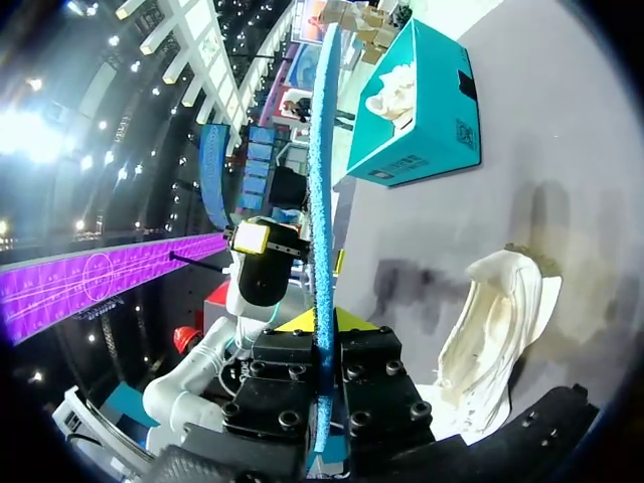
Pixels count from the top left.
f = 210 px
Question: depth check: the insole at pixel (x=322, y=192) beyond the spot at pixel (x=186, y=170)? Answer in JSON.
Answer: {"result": false}

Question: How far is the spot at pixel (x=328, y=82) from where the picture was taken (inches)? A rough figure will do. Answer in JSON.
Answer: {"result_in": 3}

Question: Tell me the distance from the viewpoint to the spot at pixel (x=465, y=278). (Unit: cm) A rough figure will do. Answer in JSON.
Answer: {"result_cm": 28}

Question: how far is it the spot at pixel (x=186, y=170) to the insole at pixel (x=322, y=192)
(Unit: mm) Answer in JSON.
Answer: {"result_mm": 8324}

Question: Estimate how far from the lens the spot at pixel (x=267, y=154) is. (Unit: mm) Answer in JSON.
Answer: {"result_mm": 7333}

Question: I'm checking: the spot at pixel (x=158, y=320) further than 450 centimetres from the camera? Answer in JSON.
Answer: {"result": true}

